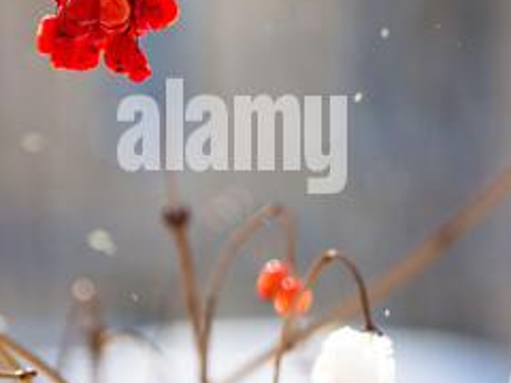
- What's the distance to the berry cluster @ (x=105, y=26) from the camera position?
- 63.3 cm
